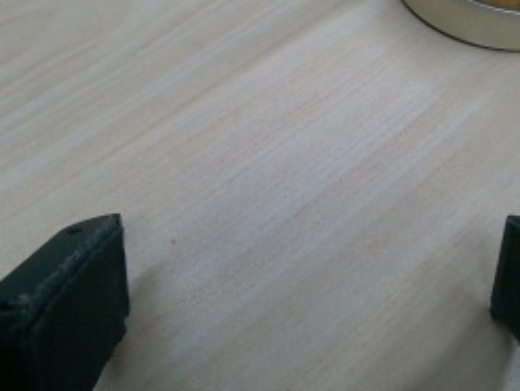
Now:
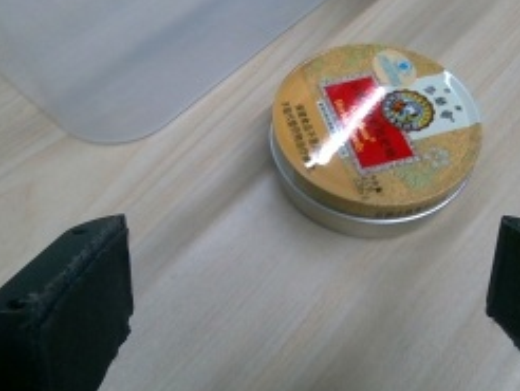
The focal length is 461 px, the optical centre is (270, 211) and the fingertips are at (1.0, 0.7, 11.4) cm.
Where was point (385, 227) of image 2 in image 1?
out of view
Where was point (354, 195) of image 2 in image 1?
out of view
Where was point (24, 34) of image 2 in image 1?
out of view
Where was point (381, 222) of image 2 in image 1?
out of view
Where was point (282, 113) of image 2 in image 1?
out of view
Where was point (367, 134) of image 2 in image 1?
out of view
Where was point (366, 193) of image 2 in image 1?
out of view
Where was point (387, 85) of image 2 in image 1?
out of view
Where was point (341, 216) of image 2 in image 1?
[477, 6]
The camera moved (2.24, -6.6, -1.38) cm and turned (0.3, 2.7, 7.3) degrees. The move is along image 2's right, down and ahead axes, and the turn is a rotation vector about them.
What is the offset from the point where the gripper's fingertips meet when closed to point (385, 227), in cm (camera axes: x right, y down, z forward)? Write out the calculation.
Same point in image 1: out of view, so can't triangulate
Estimated depth ~ 14.9 cm
Right of the camera = (x - centre x) * depth / focal length = (385 - 270) * 14.9 / 461 = 3.7 cm
Down from the camera = (y - centre y) * depth / focal length = (227 - 211) * 14.9 / 461 = 0.5 cm
Offset = (right, down, depth) - fingertips = (3.7, 0.5, 14.9) - (1.0, 0.7, 11.4) = (2.7, -0.2, 3.5) cm
Is that point where the fingertips would close? no
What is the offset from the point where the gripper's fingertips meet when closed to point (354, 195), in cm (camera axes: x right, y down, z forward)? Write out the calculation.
Same point in image 1: out of view, so can't triangulate
Estimated depth ~ 14.0 cm
Right of the camera = (x - centre x) * depth / focal length = (354 - 270) * 14.0 / 461 = 2.6 cm
Down from the camera = (y - centre y) * depth / focal length = (195 - 211) * 14.0 / 461 = -0.5 cm
Offset = (right, down, depth) - fingertips = (2.6, -0.5, 14.0) - (1.0, 0.7, 11.4) = (1.6, -1.2, 2.6) cm
Is that point where the fingertips would close? no
